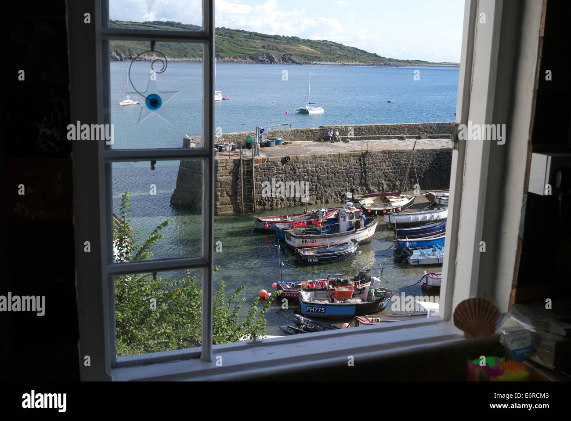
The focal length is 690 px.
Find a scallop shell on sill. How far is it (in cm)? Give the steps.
Position in the image: (476, 317)
Opposite edges: (454, 314), (495, 319)
Size in pixels = √((495 − 454)² + (319 − 314)²) = 41 px
Physical size ≈ 11.5 cm
Depth = focal length × physical size / size in pixels = 690 × 11.5 / 41 = 193.5 cm
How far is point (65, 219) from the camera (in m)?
1.826
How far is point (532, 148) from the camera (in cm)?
189.4
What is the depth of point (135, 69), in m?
1.843
